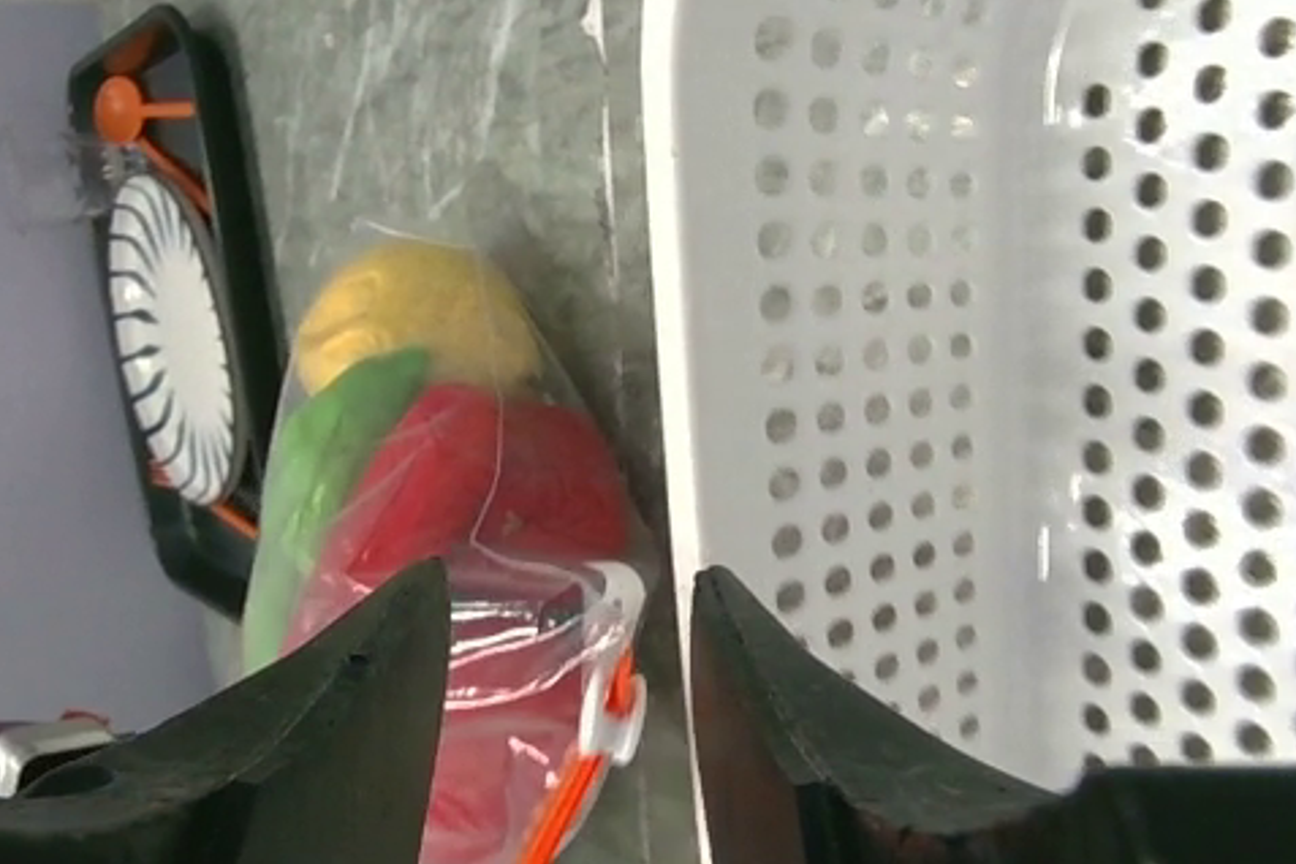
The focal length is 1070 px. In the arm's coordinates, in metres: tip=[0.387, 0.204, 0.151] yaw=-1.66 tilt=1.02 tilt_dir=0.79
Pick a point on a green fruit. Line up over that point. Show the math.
Green fruit: pixel (324, 446)
Going straight down, the gripper lands at: (1066, 429)
Gap right in the picture ≈ -0.172 m
Gap up in the picture ≈ -0.026 m
Picture right, in the arm's axes = (cos(yaw), sin(yaw)) = (cos(-1.66), sin(-1.66)) = (-0.089, -0.996)
Picture up, in the arm's axes = (-sin(yaw), cos(yaw)) = (0.996, -0.089)
Move = gap right * picture right + gap up * picture up = -0.172 * (-0.089, -0.996) + (-0.026) * (0.996, -0.089) = (-0.011, 0.174) m
Target = tip + move = (0.387, 0.204) + (-0.011, 0.174) = (0.376, 0.378) m
Length of the move = sqrt((-0.011)^2 + 0.174^2) = 0.174 m
Lined up before the move (within 0.02 m)? 0.174 >= 0.02, so no
